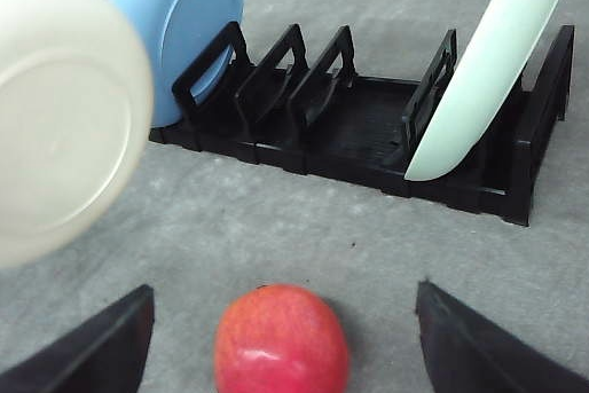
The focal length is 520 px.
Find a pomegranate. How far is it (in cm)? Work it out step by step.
Location: (282, 358)
Opposite edges: (214, 359), (348, 359)
Size in the image = 348 - 214 = 134 px
True size ≈ 7.4 cm
Distance from the camera = focal length · true size / size in the image = 520 · 7.4 / 134 = 28.7 cm
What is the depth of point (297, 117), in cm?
40.1
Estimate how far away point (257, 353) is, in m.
0.268
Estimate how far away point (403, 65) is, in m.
0.494
